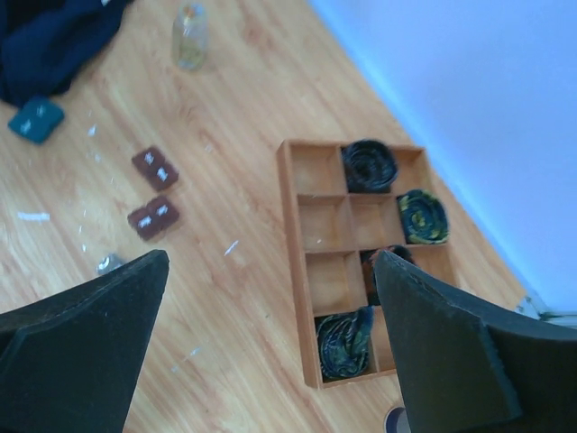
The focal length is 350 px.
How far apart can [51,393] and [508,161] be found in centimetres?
67.9

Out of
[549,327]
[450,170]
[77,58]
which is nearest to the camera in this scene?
[549,327]

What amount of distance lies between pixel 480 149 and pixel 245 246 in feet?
1.463

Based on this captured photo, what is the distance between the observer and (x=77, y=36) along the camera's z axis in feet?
1.579

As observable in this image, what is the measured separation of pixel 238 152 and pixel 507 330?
50.8cm

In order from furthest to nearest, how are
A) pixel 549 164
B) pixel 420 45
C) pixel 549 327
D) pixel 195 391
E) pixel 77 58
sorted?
pixel 420 45, pixel 549 164, pixel 77 58, pixel 195 391, pixel 549 327

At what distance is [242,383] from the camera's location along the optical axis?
0.449 m

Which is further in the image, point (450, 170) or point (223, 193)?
point (450, 170)

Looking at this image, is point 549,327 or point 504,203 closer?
point 549,327

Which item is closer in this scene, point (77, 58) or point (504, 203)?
point (77, 58)

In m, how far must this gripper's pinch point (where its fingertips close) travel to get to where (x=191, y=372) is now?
0.354

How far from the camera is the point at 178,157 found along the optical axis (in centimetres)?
51.4

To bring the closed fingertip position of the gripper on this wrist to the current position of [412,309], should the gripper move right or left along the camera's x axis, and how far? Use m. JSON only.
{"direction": "right", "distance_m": 0.046}

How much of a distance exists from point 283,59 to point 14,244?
0.499 metres

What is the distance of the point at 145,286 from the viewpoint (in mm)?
128

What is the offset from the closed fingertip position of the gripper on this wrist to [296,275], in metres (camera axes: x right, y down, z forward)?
(0.021, 0.066, 0.345)

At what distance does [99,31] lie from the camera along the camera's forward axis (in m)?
0.509

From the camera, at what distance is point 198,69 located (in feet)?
1.872

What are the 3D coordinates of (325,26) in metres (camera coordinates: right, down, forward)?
(0.078, -0.373, 0.692)

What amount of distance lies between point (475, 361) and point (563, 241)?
0.668 meters

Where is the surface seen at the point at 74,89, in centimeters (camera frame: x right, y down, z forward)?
(-30.2, -17.8, 49.5)

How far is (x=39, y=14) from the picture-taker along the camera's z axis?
45.5 centimetres

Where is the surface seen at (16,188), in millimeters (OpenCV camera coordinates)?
(-338, -33, 435)

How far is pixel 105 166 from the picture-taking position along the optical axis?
1.566 ft

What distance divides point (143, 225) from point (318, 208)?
0.259m

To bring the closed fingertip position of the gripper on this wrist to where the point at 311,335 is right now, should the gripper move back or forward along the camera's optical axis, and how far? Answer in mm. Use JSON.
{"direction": "forward", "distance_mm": 298}

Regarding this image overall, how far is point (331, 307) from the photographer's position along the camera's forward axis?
0.515 metres
